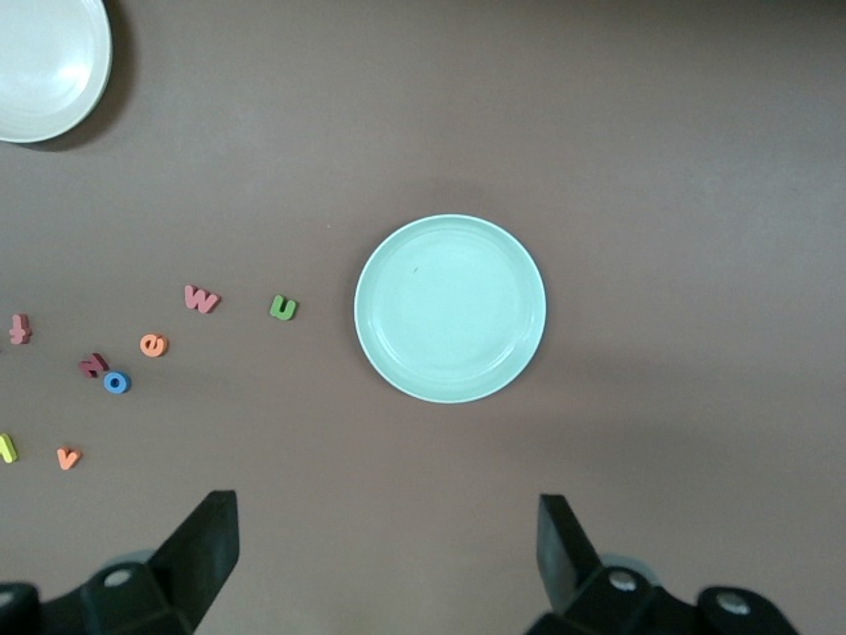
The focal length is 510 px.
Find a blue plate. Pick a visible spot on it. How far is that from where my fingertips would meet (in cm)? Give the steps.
Where the fingertips would meet: at (392, 505), depth ≈ 16.4 cm
Blue plate: at (451, 300), depth ≈ 55.1 cm
Forward = object depth - fingertip depth = 55.1 - 16.4 = 38.7 cm
Right of the fingertips ≈ 3.8 cm
Down from the fingertips ≈ -8.0 cm
Distance = √(forward² + right² + down²) = √(38.7² + 3.8² + (-8.0)²) = 39.7 cm
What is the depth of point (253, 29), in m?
0.509
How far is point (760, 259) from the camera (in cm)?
54.3
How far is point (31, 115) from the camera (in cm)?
51.9
